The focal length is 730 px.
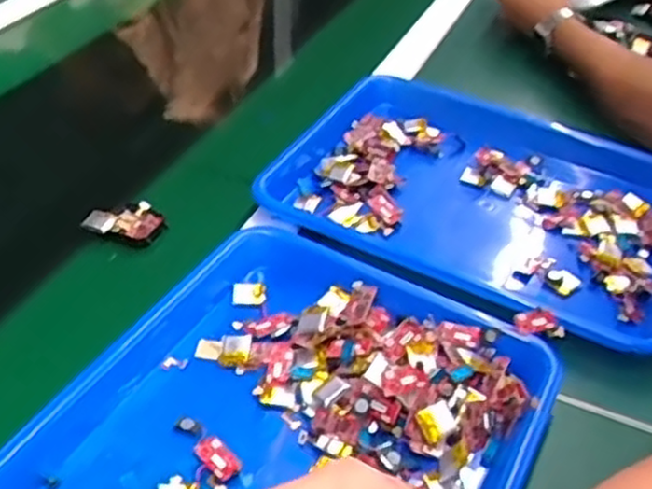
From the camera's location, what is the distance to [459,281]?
0.52 meters

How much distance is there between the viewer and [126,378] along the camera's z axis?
0.46 metres

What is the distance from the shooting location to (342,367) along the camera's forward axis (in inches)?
17.86

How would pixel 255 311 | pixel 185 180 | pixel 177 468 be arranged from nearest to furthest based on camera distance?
pixel 177 468
pixel 255 311
pixel 185 180

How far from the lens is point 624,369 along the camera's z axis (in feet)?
1.61

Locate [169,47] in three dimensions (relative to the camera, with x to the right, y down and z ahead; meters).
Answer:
(-0.360, -0.454, 1.709)

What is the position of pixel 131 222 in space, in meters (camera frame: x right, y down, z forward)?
(-0.151, -0.017, 0.577)

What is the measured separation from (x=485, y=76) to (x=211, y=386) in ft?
1.77

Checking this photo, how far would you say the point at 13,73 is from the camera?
4.427 ft

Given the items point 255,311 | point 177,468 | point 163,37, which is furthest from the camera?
point 163,37

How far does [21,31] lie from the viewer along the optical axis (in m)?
1.32

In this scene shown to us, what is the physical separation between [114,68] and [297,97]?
375mm

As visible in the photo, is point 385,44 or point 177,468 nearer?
point 177,468

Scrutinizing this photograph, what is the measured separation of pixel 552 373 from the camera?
0.45m

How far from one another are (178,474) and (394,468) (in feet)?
0.39

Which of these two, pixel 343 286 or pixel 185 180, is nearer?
pixel 343 286

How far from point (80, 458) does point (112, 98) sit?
3.470 ft

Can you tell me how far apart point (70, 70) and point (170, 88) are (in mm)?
494

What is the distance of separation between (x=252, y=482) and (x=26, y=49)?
1.16 m

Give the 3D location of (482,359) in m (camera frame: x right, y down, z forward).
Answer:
(0.103, 0.076, 0.477)

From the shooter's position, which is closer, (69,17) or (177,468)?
(177,468)

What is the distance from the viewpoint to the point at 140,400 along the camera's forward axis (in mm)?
452

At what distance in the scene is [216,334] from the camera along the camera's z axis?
19.36 inches
